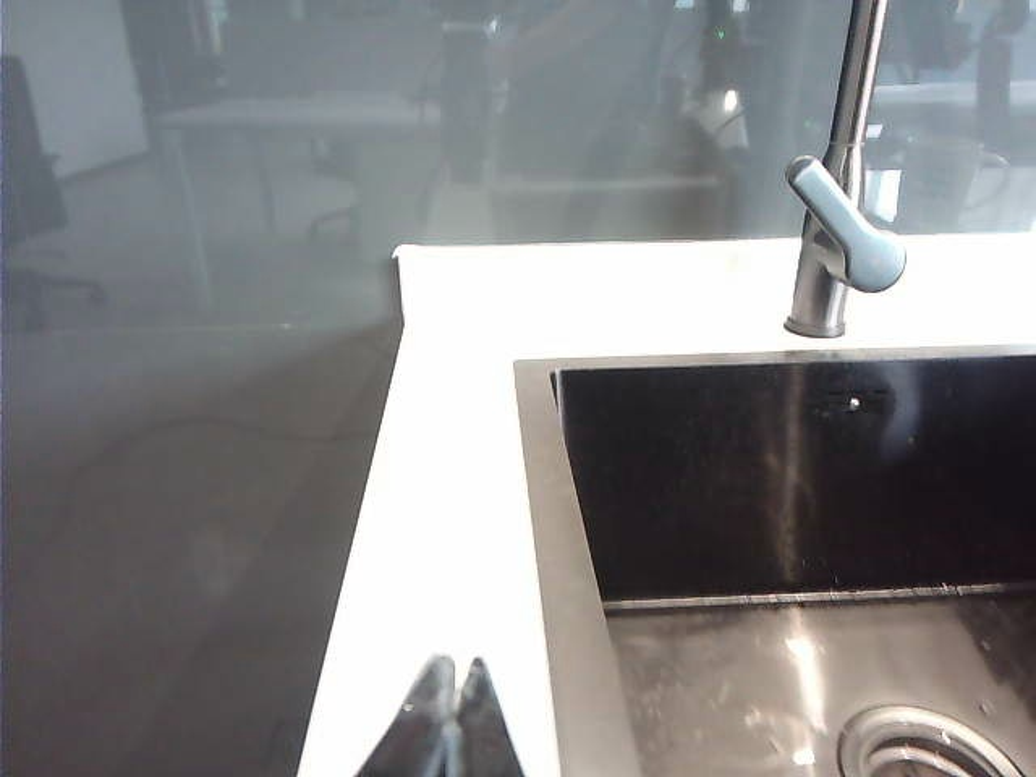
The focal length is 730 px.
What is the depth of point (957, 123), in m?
0.616
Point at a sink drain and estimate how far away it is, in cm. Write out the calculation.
Position in the image: (891, 740)
Edge pixels: (840, 741), (989, 741)
Apparent size = 989 − 840 = 149 px
Physical size ≈ 9.5 cm
Distance from the camera = focal length × physical size / apparent size = 730 × 9.5 / 149 = 46.5 cm
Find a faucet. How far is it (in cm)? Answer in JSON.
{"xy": [847, 254], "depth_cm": 49.4}
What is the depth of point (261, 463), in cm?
65.4
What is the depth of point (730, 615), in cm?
57.4
